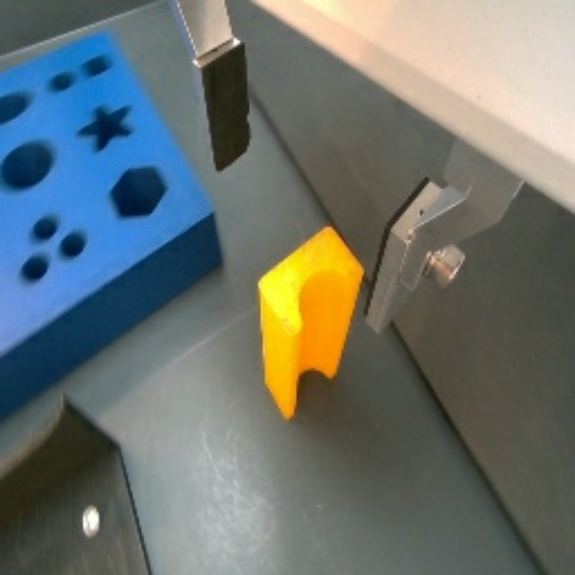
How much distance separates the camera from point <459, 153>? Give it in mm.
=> approx. 87 mm
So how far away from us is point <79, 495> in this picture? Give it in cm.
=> approx. 22.0 cm
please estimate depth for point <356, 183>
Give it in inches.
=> approx. 11.6 in
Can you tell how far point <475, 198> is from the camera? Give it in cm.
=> approx. 8.7 cm
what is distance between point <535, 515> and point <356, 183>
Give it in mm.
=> approx. 209 mm
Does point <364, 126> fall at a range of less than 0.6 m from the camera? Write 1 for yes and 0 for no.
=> 1
